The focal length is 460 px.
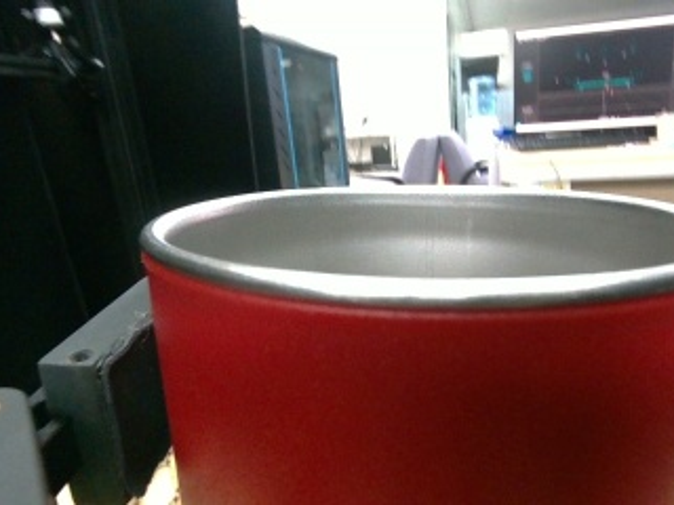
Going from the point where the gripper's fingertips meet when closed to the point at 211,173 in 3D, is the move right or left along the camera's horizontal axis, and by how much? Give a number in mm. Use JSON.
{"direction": "left", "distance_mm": 341}

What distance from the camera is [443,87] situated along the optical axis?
4.54 metres

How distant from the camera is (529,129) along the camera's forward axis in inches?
64.12

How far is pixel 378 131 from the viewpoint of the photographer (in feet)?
15.90

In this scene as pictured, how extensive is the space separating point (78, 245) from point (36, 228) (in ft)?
0.37

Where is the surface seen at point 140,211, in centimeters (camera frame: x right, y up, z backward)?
(-51.4, 10.8, -125.0)

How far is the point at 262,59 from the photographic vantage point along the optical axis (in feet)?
3.90

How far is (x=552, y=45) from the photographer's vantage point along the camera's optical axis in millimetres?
1540

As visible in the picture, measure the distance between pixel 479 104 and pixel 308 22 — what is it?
1901mm

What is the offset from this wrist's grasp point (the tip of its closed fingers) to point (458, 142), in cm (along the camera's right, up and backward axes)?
(90.5, 84.6, -329.6)

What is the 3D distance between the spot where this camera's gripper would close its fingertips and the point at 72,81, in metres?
1.22

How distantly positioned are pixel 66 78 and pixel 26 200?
287 mm

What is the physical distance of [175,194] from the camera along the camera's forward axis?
1.28 meters

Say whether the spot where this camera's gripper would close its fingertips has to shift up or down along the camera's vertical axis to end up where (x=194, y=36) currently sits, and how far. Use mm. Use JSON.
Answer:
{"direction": "up", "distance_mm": 520}

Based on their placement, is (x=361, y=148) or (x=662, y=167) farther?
(x=361, y=148)

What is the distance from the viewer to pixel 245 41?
1.15m

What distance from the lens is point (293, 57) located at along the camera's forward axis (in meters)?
1.39

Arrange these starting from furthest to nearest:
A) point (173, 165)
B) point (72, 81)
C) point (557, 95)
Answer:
point (557, 95), point (173, 165), point (72, 81)

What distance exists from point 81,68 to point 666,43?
1747 mm

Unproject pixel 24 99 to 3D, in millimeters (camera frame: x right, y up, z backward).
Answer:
(-671, 330, -1042)

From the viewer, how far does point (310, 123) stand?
1523mm

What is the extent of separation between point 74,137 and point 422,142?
250.2 centimetres

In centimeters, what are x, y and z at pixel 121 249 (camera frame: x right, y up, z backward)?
(-58.7, 0.9, -130.5)

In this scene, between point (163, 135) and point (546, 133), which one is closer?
point (163, 135)

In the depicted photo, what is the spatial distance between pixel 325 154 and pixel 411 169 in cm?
172.0

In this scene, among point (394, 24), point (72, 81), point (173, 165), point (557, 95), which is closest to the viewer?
point (72, 81)

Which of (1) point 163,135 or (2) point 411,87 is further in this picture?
(2) point 411,87
